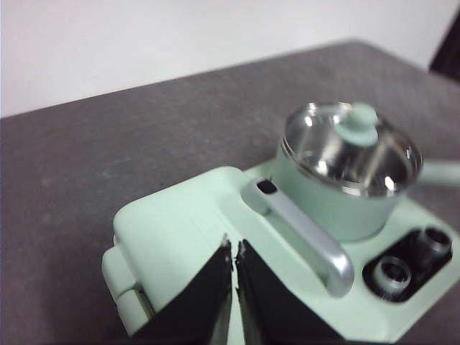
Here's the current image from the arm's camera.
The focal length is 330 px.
Trimming one side off the image so that the lid knob stays in, which side goes, the right or left? Left
For a person facing the camera, which one is on their left, the lid knob or the curved chrome handle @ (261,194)? The lid knob
